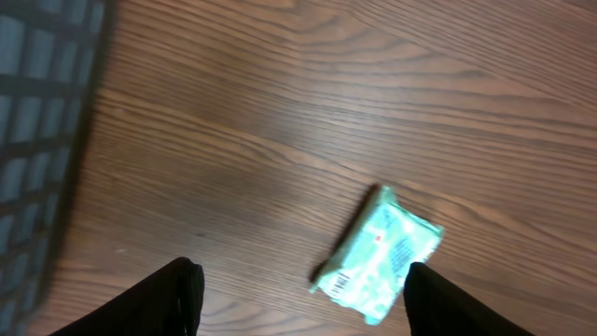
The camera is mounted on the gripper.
How much farther forward along the gripper's pointing direction is the grey slotted plastic basket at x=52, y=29 than the fingertips? A rough figure will do.
Answer: 112 mm
Tell me the sideways offset of the grey slotted plastic basket relative to the end effector. A rough figure will do.
Answer: left by 136 mm
Give me the depth of the packet. A rough figure will do.
Answer: 270 mm
